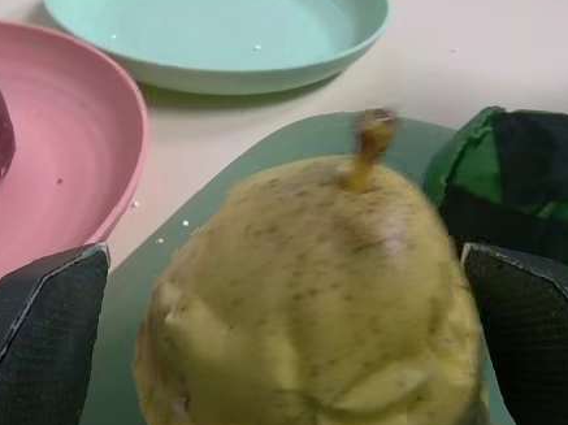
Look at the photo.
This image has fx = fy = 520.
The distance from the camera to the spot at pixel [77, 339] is 3.2 inches.
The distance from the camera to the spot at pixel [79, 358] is 3.2 inches.
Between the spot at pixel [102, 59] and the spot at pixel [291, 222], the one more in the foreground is the spot at pixel [291, 222].
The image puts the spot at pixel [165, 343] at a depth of 3.2 inches.
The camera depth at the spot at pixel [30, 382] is 2.5 inches.
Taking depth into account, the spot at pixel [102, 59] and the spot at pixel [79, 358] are 6.8 inches apart.
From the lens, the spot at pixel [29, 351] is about 2.5 inches away.
